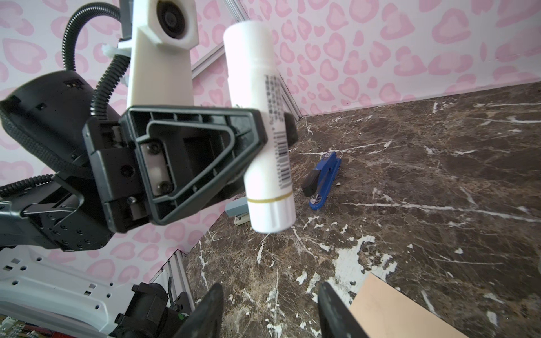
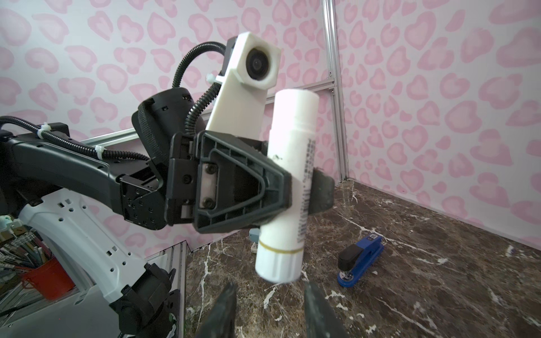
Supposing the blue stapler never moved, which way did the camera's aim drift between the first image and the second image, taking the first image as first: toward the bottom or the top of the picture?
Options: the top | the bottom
the top
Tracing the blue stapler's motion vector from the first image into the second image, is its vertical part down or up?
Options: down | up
down
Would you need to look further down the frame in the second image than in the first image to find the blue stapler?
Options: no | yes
yes
